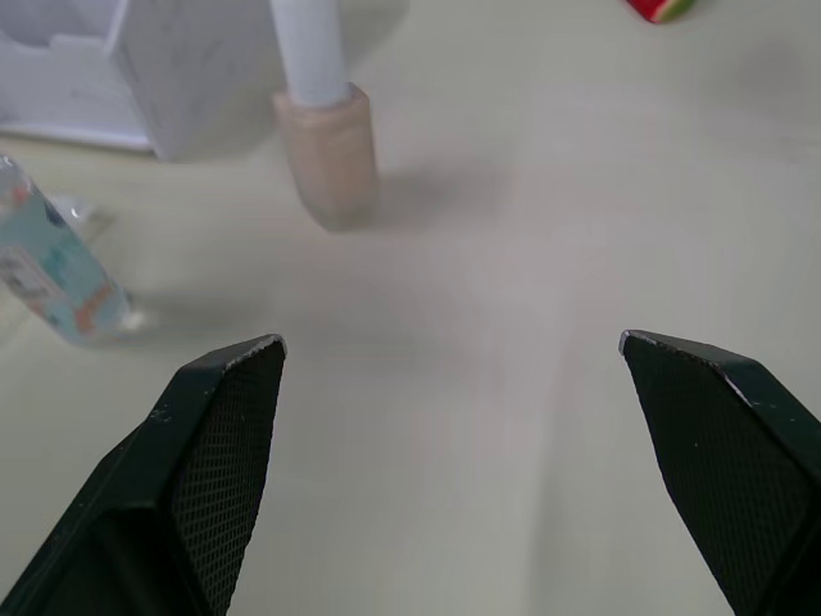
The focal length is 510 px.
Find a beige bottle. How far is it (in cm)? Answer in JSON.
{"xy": [323, 112], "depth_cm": 20.8}
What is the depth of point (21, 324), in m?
0.23
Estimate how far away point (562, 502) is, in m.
0.16
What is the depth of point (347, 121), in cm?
21.4
